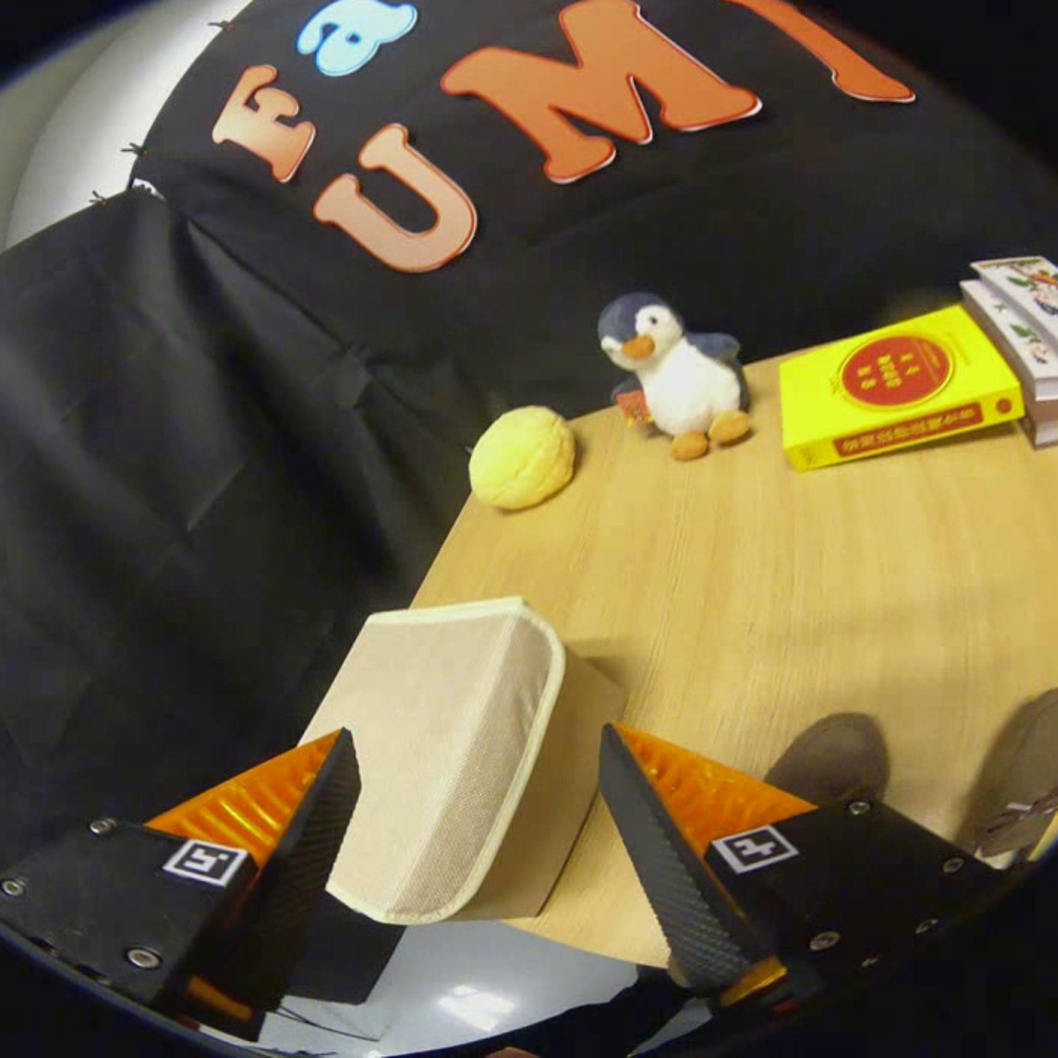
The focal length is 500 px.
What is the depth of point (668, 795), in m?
0.093
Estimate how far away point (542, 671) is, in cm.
30.3
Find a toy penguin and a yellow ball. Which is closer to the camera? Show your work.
Toy penguin: pixel (686, 367), depth ≈ 51.0 cm
Yellow ball: pixel (518, 465), depth ≈ 67.0 cm
Comparison: 51.0 < 67.0
Answer: toy penguin
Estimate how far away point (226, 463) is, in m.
0.935
